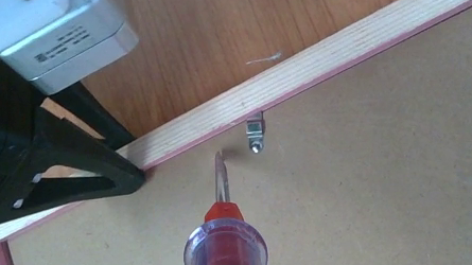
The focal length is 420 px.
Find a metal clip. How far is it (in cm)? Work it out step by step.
Position in the image: (254, 134)
Edge pixels: (255, 115), (255, 153)
Apparent span = 153 - 115 = 38 px
Actual span ≈ 2.0 cm
Depth = focal length * actual span / apparent span = 420 * 2.0 / 38 = 22.1 cm
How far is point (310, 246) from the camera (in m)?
0.206
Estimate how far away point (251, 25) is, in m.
0.224
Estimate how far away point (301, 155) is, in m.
0.211
